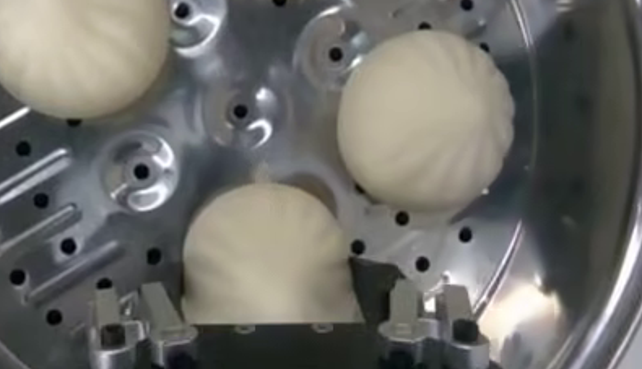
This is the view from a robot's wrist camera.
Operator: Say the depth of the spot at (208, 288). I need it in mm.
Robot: The spot at (208, 288) lies at roughly 228 mm from the camera.
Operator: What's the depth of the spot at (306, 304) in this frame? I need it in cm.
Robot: The camera is separated from the spot at (306, 304) by 22.9 cm.
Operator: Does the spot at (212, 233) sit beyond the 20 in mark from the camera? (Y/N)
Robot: N.
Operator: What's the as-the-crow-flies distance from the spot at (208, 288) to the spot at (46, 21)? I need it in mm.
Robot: In the real scene, the spot at (208, 288) and the spot at (46, 21) are separated by 125 mm, point to point.
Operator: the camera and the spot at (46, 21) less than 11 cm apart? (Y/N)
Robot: N.
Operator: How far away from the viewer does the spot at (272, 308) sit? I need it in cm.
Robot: The camera sees the spot at (272, 308) at a depth of 22.5 cm.
